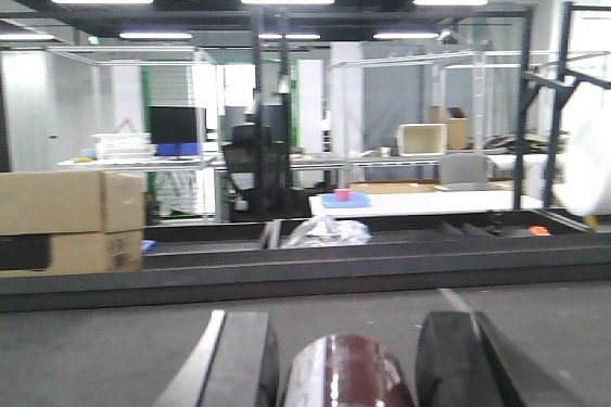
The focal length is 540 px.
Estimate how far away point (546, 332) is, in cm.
92.6
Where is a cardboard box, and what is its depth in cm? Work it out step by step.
Position in the image: (83, 201)
Endpoints: (70, 172), (72, 232)
Size in the image = √((72 − 70)² + (232 − 172)²) = 60 px
Physical size ≈ 12.5 cm
Distance = focal length × physical size / size in the image = 540 × 12.5 / 60 = 112.5 cm
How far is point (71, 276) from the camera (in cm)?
107.6
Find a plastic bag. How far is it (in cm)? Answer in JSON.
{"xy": [319, 232], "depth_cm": 175.0}
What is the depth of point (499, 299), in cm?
108.7
